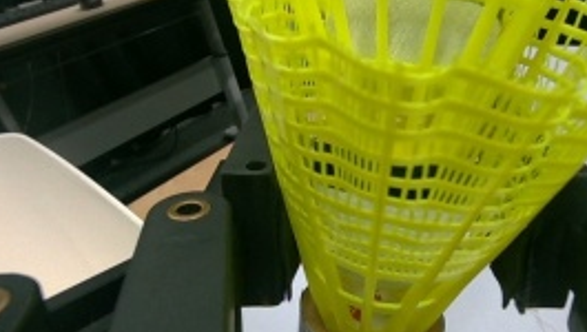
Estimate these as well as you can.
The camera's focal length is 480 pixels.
Prompt: Figure out whether pixel (441, 200) or the white basket at (16, 195) is nearer the camera.
Response: pixel (441, 200)

Prompt: Depth-wise, pixel (85, 147) or pixel (182, 328): which comes first?
Response: pixel (182, 328)

Prompt: Range to pixel (539, 200)? (Unit: mm) Just the number.
Response: 65

Prompt: Compared with pixel (149, 65), is pixel (7, 60) closer to the camera? Write 1 for yes and 0 for no.
Response: 1

Prompt: In three-dimensional space, how far apart are pixel (7, 60) and the white basket at (16, 195)? (Unit: mm) Just the number.
Response: 855

